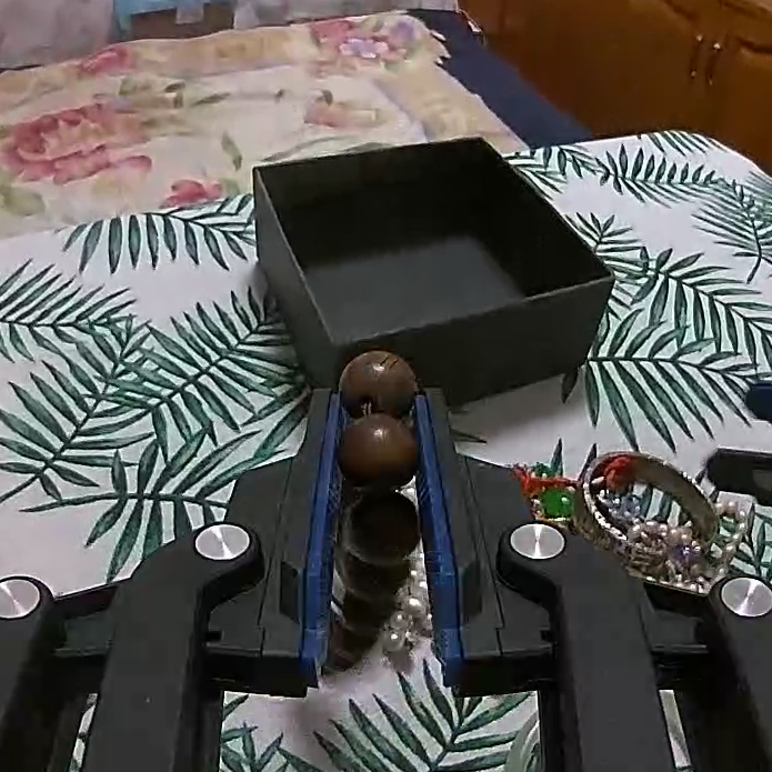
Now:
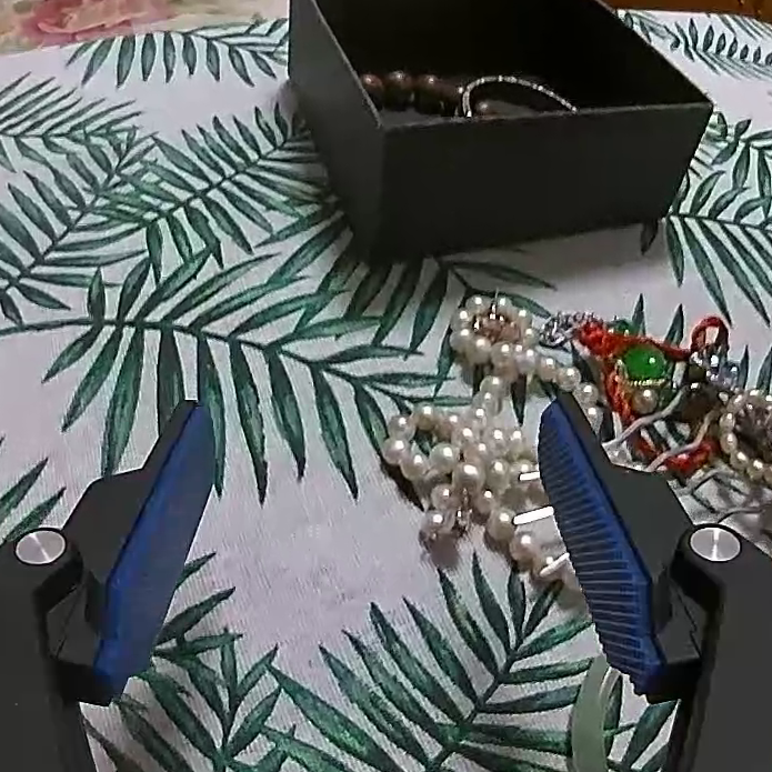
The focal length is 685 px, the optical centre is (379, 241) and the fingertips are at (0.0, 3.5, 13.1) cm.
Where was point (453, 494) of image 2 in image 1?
[404, 619]
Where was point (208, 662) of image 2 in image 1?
[234, 747]
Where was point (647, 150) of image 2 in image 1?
[559, 323]
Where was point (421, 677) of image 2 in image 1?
[389, 749]
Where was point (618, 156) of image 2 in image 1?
[534, 331]
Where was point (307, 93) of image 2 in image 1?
[273, 278]
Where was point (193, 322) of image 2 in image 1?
[198, 493]
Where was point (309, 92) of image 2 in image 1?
[275, 278]
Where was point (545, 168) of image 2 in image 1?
[474, 348]
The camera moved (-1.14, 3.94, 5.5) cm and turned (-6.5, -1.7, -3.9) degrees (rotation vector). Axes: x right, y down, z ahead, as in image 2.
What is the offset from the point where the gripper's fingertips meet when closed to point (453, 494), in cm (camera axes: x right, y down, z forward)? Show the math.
Match in image 1: (404, 619)
Lens distortion: too large to triangulate
Estimated depth ≈ 16.1 cm
Right of the camera ≈ 1.9 cm
Down from the camera ≈ 6.3 cm
From the fingertips = (right, down, depth) − fingertips = (1.9, 6.3, 16.1) − (0.0, 3.5, 13.1) = (1.9, 2.8, 3.0) cm
Between the fingers? no
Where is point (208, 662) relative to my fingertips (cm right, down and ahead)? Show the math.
Match in image 1: (234, 747)
Lens distortion: too large to triangulate
Estimated depth ≈ 13.0 cm
Right of the camera ≈ -3.9 cm
Down from the camera ≈ 9.5 cm
From the fingertips = (right, down, depth) − fingertips = (-3.9, 9.5, 13.0) − (0.0, 3.5, 13.1) = (-3.9, 6.0, -0.1) cm
Between the fingers? no
